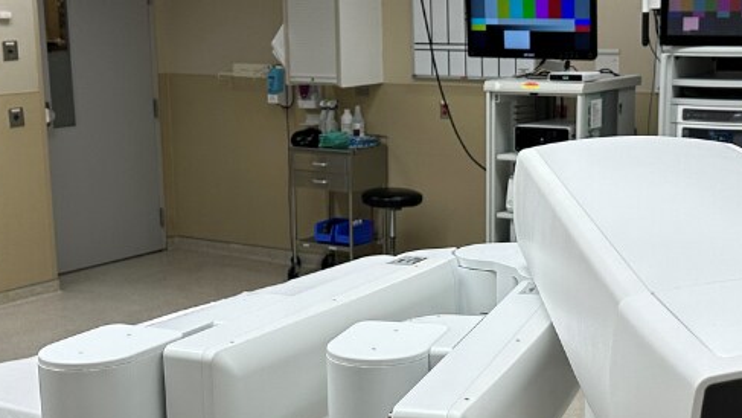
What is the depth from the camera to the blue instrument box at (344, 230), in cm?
732.4
